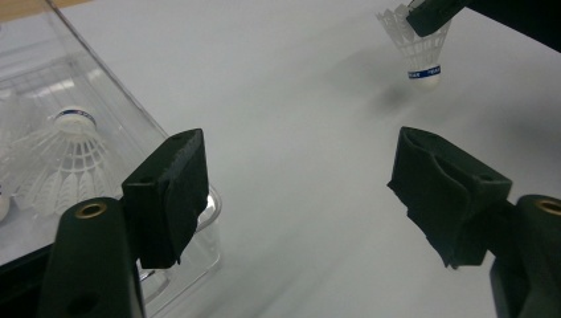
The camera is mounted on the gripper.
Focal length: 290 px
What's the range from the camera to point (383, 227)? Tell me briefly.
218 millimetres.

If you stretched a string from point (1, 204) straight to point (298, 159), how long would it be? Tell me briefly.
Around 198 millimetres.

Quick one: point (298, 159) nearer the lens than point (144, 260)?
no

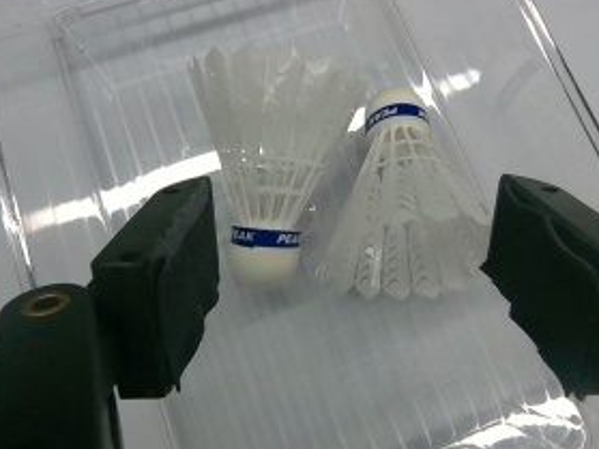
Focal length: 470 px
What's the range from the camera to point (245, 209)? Tell me briefly.
162 millimetres.

If you stretched a string from point (48, 157) straight to point (187, 254), how long would it be? Tell me briefly.
Around 143 millimetres.

Quick one: point (187, 254) nearer the lens than point (28, 33)?
yes

